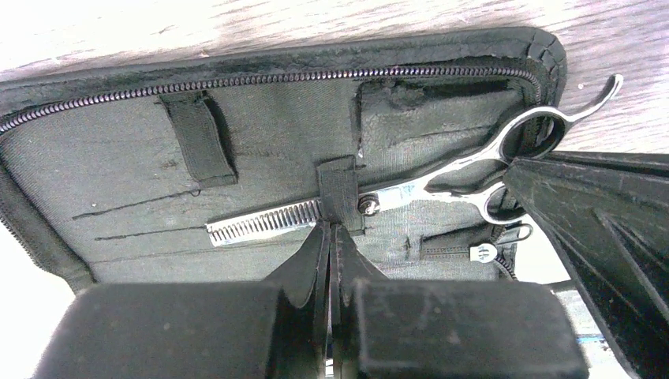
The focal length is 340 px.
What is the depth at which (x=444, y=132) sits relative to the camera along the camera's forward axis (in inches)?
5.03

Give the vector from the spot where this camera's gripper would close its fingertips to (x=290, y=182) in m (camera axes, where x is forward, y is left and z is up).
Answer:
(-0.011, 0.014, 0.021)

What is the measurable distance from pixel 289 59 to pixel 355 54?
21mm

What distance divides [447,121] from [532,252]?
0.100 m

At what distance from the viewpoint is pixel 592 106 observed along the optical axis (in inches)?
5.26

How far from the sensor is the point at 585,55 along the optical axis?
0.123m

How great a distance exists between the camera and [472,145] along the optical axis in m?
0.133

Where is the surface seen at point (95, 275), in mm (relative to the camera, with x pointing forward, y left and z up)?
(159, 113, -40)

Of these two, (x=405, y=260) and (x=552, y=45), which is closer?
(x=552, y=45)

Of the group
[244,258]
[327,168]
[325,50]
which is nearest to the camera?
[325,50]

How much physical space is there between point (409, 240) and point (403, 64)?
83mm

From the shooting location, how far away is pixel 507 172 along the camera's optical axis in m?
0.135

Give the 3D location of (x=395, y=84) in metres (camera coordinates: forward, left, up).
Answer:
(0.115, -0.021, 0.036)

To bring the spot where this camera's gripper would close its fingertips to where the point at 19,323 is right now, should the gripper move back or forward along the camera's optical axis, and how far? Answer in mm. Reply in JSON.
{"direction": "forward", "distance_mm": 33}

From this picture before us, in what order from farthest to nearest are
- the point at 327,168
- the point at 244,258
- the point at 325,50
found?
the point at 244,258
the point at 327,168
the point at 325,50

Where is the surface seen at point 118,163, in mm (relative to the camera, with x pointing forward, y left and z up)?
(126, 80, 10)

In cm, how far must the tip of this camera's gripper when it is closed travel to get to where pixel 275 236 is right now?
2.4

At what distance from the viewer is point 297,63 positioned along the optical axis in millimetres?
109

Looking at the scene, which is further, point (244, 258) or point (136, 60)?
point (244, 258)

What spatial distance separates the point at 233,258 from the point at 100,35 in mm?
101

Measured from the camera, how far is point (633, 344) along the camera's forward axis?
10.7 centimetres

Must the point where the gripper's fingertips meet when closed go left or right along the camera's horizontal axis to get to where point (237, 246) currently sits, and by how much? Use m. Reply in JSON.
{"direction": "left", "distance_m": 0.041}

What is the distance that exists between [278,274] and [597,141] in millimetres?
146

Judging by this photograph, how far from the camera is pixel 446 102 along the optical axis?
4.65 inches

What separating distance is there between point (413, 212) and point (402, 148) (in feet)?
0.111

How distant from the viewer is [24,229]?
133 mm

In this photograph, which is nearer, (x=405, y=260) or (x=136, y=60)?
(x=136, y=60)
